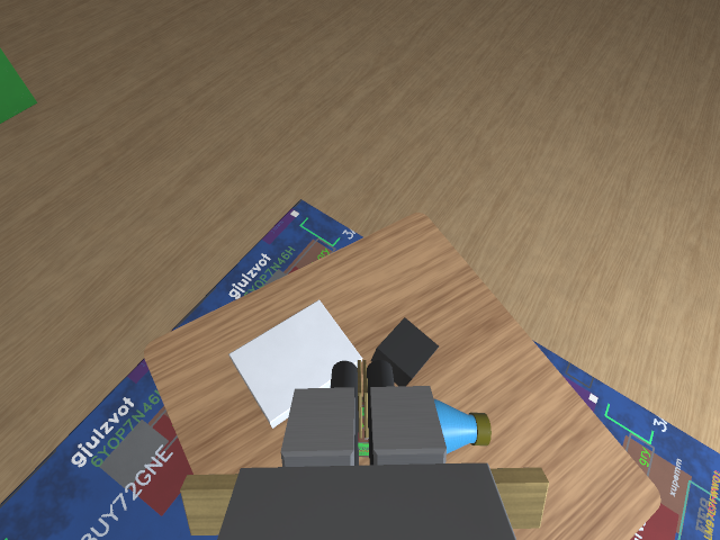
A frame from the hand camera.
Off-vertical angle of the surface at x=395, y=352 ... 89 deg
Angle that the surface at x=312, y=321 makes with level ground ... 0 deg
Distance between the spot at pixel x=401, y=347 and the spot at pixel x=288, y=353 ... 11 cm
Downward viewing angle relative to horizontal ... 60 deg
